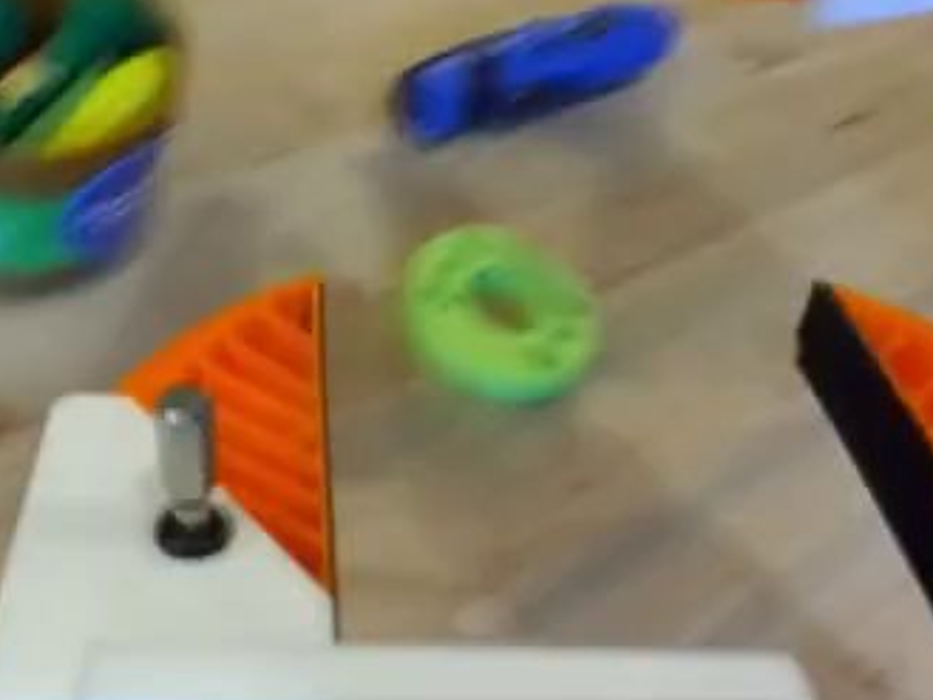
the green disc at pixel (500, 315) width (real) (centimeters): 9.0
